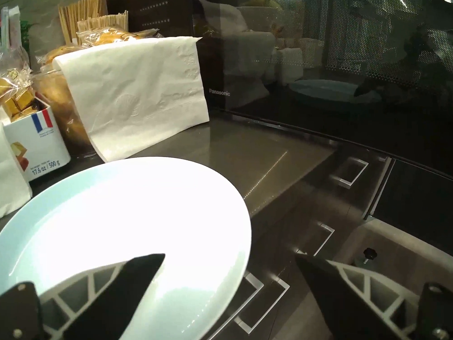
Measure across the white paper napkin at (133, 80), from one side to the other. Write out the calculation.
True size ≈ 12.2 cm
Edge pixels: (123, 41), (151, 145)
Size in the image = √((151 - 123)² + (145 - 41)²) = 108 px
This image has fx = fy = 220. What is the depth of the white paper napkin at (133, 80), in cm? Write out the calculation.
Distance from the camera = focal length · true size / size in the image = 220 · 12.2 / 108 = 24.9 cm
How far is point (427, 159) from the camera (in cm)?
19.6
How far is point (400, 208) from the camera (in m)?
1.15
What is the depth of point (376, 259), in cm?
110.3
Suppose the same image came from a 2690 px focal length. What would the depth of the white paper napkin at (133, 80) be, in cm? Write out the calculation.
Distance from the camera = focal length · true size / size in the image = 2690 · 12.2 / 108 = 303.9 cm
